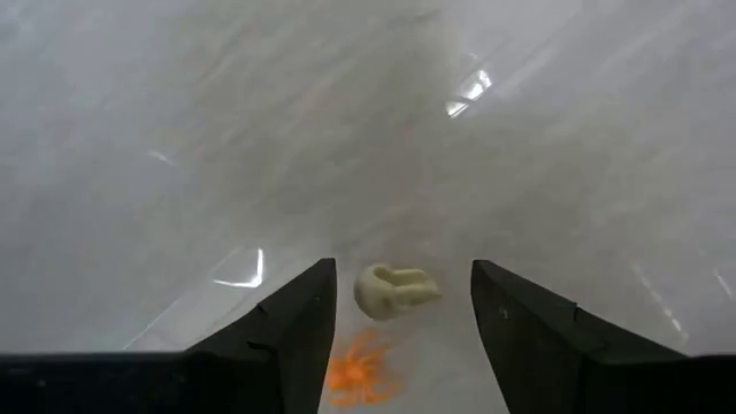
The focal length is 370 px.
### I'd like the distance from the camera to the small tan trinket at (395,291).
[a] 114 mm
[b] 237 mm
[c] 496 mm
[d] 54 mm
[a]

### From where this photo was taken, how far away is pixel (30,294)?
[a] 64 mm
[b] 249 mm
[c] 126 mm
[c]

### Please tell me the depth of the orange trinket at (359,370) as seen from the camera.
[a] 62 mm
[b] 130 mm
[b]

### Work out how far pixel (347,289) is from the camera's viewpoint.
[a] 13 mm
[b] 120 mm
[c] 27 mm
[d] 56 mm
[b]

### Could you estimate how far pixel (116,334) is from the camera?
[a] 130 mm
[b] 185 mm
[a]

